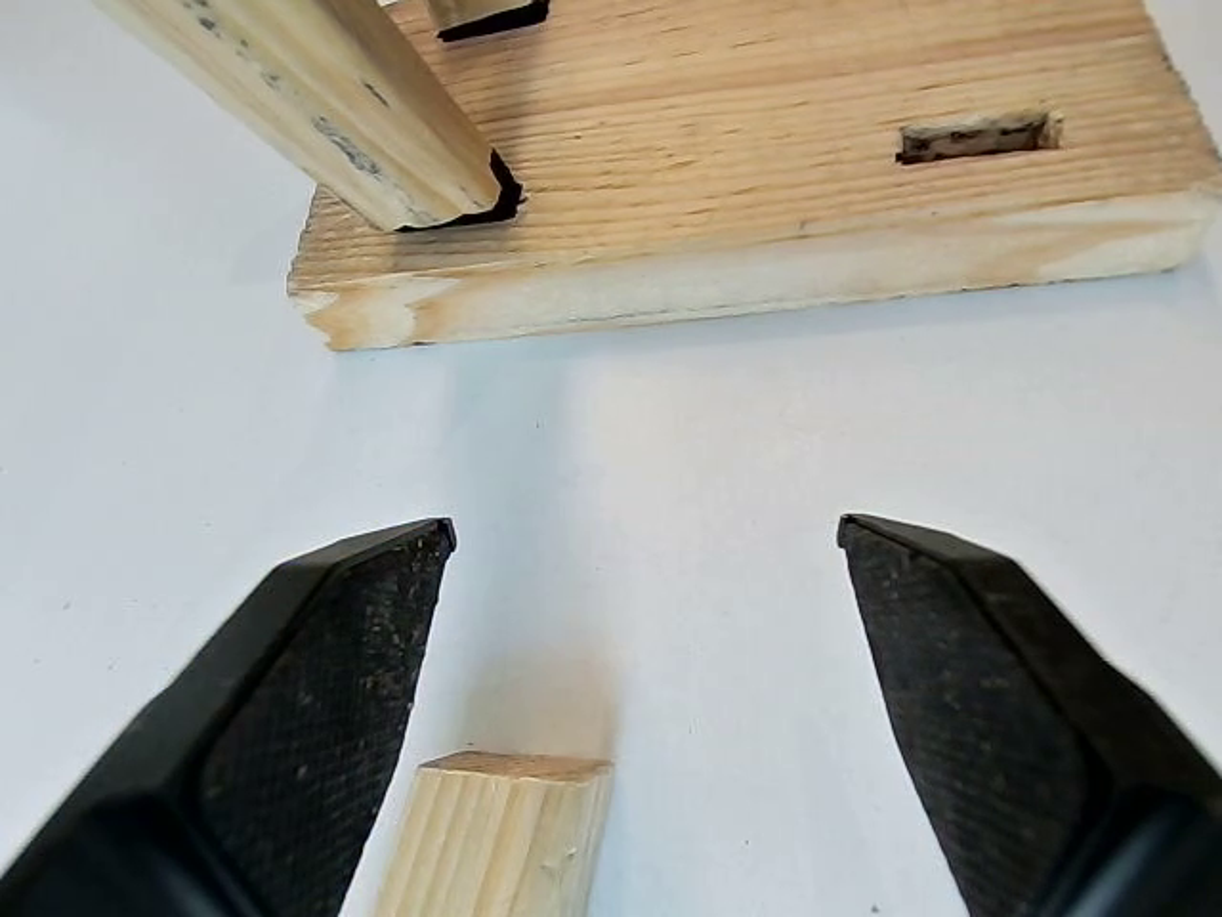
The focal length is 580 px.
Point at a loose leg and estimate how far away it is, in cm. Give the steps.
Pixel: (491, 843)
Endpoints: (400, 833), (600, 833)
Span in the image = 600 − 400 = 200 px
True span ≈ 3.9 cm
Depth = focal length × true span ÷ span in the image = 580 × 3.9 ÷ 200 = 11.3 cm
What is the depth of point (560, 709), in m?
0.13
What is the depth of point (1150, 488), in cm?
12.6
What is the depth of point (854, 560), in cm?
9.3
